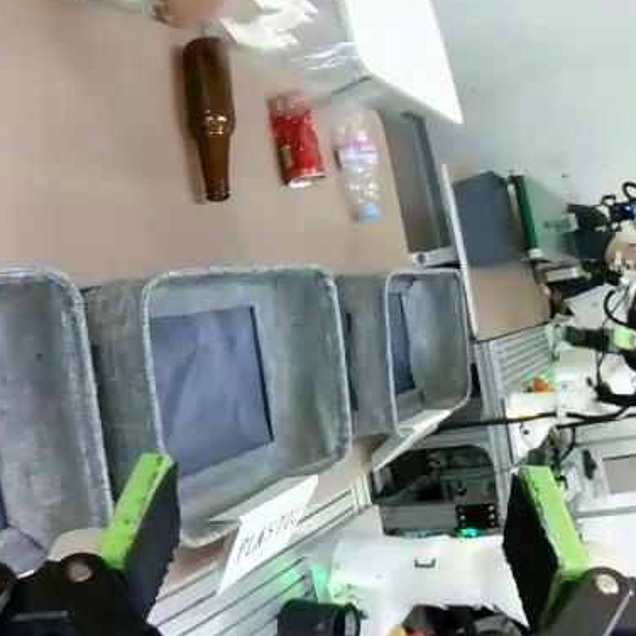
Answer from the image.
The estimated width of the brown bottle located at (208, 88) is 5.3 cm.
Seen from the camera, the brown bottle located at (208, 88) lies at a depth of 64.0 cm.
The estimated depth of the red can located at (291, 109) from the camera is 80.1 cm.
